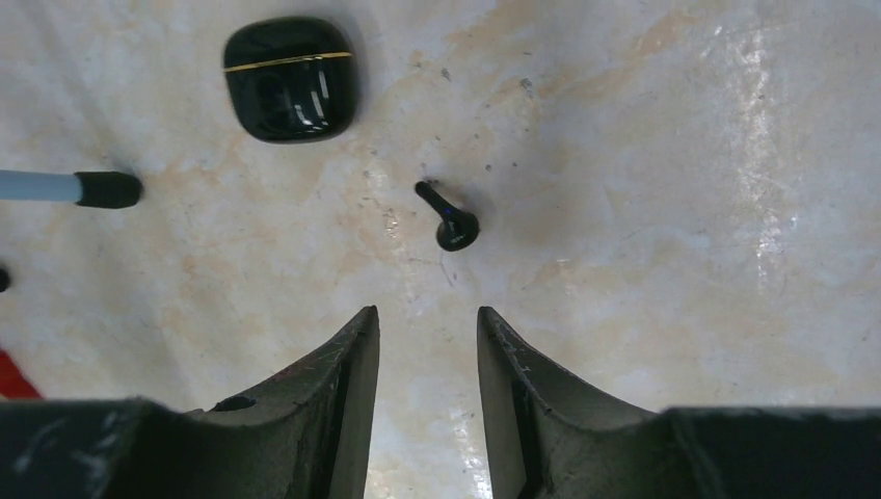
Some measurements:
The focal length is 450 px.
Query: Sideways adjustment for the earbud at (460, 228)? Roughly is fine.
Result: Right 1 centimetre
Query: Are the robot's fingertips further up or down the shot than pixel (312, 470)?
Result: Up
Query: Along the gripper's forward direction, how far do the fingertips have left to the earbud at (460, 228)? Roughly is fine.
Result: 4 centimetres
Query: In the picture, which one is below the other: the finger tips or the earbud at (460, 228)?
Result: The finger tips
